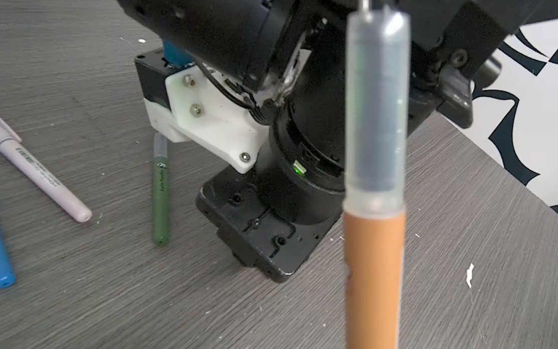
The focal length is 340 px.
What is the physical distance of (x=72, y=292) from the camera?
0.248 meters

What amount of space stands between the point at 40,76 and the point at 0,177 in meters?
0.120

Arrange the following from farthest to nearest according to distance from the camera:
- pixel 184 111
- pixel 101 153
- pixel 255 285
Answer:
1. pixel 101 153
2. pixel 255 285
3. pixel 184 111

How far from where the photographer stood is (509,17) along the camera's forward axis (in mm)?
83

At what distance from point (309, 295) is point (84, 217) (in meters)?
0.172

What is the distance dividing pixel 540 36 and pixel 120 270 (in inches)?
25.78

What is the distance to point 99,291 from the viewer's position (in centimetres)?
25.1

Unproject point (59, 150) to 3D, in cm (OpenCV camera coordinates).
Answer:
(-16.8, -1.6, 32.4)

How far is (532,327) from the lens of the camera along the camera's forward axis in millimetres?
307

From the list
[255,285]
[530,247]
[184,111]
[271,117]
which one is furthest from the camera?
[530,247]

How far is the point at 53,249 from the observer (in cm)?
26.5

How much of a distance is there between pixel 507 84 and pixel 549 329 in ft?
1.372

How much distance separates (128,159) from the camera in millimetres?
334

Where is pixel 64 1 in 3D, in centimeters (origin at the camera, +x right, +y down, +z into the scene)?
(-23.5, -18.3, 47.6)

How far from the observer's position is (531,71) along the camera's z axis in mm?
519

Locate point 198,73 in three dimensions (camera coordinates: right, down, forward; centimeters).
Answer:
(-4.3, -5.4, 21.8)

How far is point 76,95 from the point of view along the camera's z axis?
1.223 ft

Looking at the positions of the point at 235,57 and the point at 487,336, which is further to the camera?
the point at 487,336

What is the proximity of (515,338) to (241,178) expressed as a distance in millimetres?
319

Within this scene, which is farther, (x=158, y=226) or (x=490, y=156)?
(x=490, y=156)

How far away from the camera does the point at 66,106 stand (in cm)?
36.0

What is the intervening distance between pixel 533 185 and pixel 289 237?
1.988 ft

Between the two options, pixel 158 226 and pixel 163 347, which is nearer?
pixel 163 347
